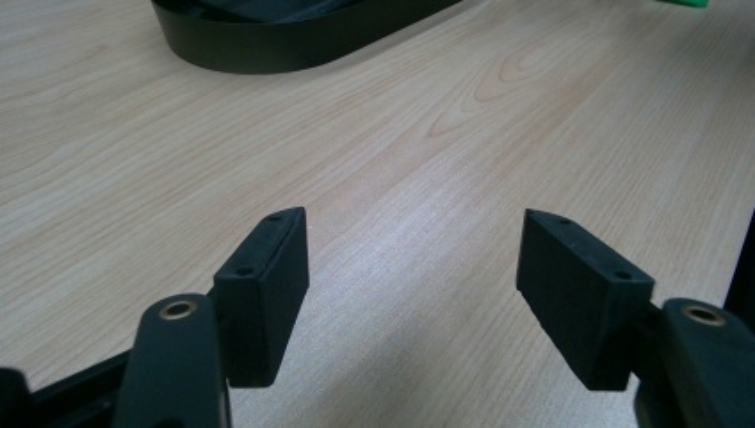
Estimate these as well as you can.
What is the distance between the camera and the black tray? From where the picture was taken, the black tray is about 22.1 cm away.
